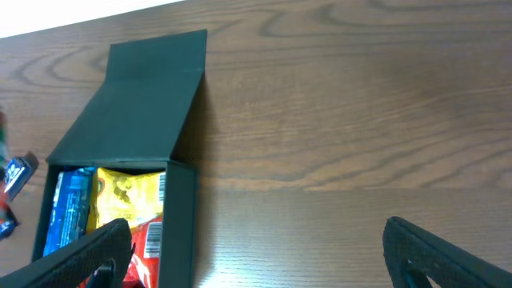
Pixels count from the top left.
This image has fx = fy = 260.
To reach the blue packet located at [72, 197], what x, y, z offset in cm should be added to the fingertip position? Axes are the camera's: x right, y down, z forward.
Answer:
(-25.0, 4.1, 26.0)
